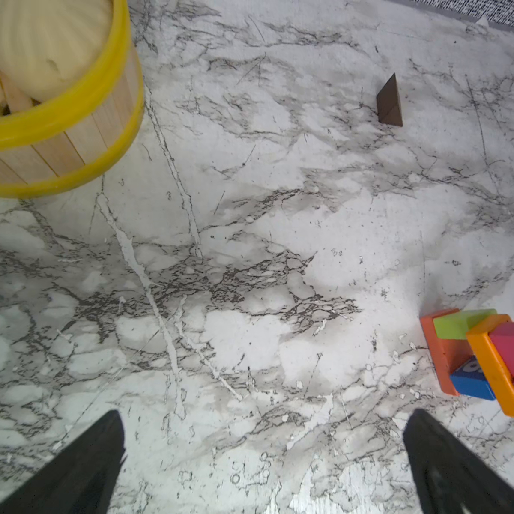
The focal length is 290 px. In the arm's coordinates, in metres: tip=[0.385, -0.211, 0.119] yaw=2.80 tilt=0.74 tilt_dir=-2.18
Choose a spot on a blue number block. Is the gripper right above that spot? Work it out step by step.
Blue number block: pixel (469, 379)
Going straight down, the gripper lands at: (220, 381)
Offset right in the image ≈ 0.178 m
Offset up in the image ≈ 0.000 m
Image right, in the arm's axes = (cos(yaw), sin(yaw)) = (cos(2.80), sin(2.80)) = (-0.942, 0.335)
Image up, in the arm's axes = (-sin(yaw), cos(yaw)) = (-0.335, -0.942)
Move = offset right · image right + offset up · image up = 0.178 · (-0.942, 0.335) + 0.000 · (-0.335, -0.942) = (-0.168, 0.060) m
Target = tip + move = (0.385, -0.211) + (-0.168, 0.060) = (0.217, -0.151) m
Distance to move = √((-0.168)² + 0.060²) = 0.178 m
Lined up (within 0.02 m)? 0.178 ≥ 0.02, so no
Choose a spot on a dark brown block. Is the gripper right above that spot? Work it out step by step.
Dark brown block: pixel (389, 109)
Going straight down, the gripper lands at: (220, 381)
Offset right in the image ≈ 0.147 m
Offset up in the image ≈ 0.222 m
Image right, in the arm's axes = (cos(yaw), sin(yaw)) = (cos(2.80), sin(2.80)) = (-0.942, 0.335)
Image up, in the arm's axes = (-sin(yaw), cos(yaw)) = (-0.335, -0.942)
Move = offset right · image right + offset up · image up = 0.147 · (-0.942, 0.335) + 0.222 · (-0.335, -0.942) = (-0.213, -0.160) m
Target = tip + move = (0.385, -0.211) + (-0.213, -0.160) = (0.172, -0.371) m
Distance to move = √((-0.213)² + (-0.160)²) = 0.266 m
Lined up (within 0.02 m)? 0.266 ≥ 0.02, so no
